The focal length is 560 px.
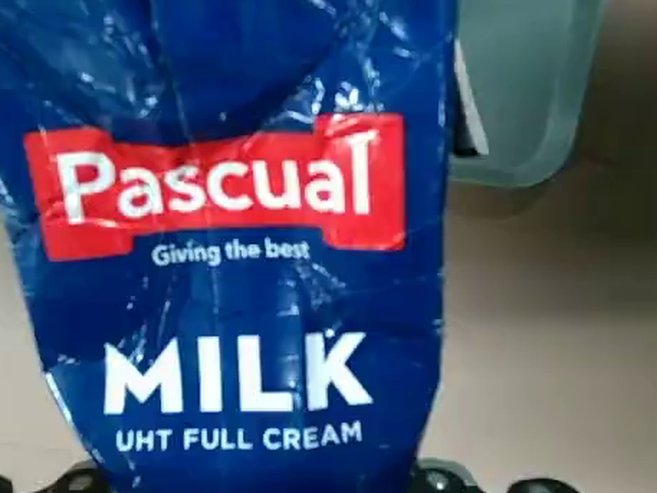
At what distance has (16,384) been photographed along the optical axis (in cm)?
34.4

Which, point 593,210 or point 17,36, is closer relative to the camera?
point 17,36

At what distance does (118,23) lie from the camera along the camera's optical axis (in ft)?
0.235

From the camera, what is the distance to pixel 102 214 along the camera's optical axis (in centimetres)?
7.9

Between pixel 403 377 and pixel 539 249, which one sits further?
pixel 539 249

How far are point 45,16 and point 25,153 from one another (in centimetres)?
1.8

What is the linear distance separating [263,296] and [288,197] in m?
0.015

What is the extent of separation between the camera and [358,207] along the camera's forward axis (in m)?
0.078

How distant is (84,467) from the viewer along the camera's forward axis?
107 millimetres

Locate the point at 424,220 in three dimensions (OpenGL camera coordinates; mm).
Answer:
(13, 4, -77)

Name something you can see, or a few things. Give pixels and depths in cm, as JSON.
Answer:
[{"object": "blue Pascual carton", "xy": [240, 309], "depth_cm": 8.2}]

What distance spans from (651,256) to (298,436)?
347 millimetres

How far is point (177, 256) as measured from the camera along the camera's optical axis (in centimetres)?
8.2

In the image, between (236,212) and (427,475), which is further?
(427,475)

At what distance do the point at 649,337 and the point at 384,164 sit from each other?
0.360 m

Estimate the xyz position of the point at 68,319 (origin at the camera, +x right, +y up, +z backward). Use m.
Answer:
(-0.039, -0.011, -0.082)

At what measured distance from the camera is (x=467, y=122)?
0.091 m

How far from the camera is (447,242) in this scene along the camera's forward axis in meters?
0.349
